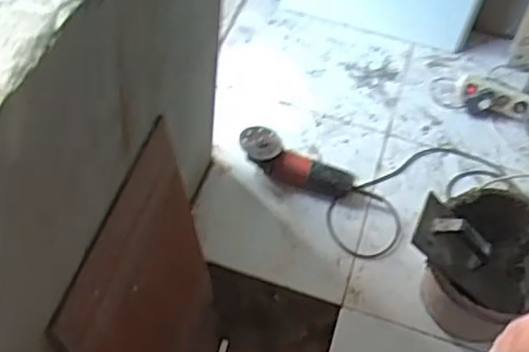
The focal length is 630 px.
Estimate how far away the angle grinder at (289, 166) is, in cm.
140.3
